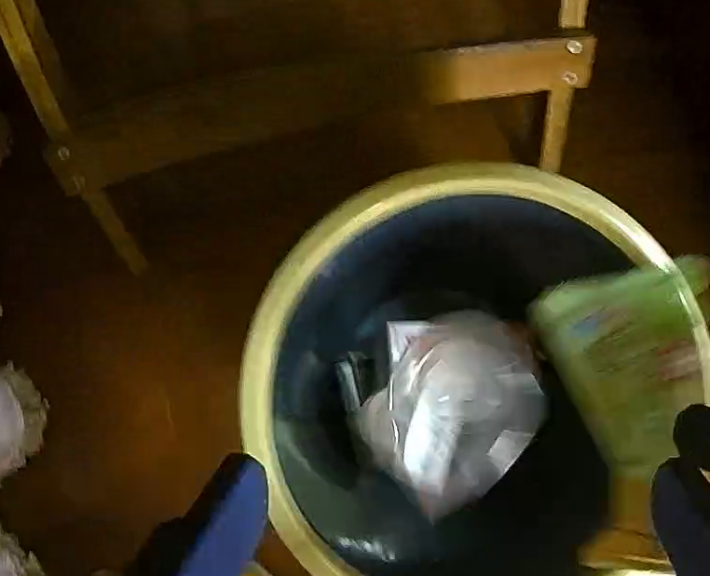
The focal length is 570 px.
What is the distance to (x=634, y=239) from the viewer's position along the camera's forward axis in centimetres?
26.7

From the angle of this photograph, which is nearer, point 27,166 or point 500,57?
point 500,57

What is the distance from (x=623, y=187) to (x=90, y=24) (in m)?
0.610

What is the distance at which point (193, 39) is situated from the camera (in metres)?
0.556

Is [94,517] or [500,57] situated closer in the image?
[500,57]

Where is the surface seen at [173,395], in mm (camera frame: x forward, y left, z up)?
(497, 168, -95)

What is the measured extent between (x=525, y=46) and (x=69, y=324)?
463 millimetres

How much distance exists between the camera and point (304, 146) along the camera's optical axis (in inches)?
20.30

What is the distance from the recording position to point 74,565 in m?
0.479

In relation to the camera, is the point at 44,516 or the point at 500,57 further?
the point at 44,516

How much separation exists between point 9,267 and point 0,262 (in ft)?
0.050

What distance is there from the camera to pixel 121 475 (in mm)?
489

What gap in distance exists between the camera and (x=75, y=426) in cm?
49.4

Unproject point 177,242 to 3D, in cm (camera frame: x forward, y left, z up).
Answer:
(50.8, 16.5, 4.2)

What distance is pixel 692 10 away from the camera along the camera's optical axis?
50.2 cm

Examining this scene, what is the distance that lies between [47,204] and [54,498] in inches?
11.42

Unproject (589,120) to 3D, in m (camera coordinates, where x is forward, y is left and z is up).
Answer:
(0.501, -0.222, 0.165)

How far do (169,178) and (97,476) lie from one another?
29.0cm

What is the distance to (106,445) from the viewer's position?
493 millimetres

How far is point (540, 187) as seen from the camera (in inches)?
11.01

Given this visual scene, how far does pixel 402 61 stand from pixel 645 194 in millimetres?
291
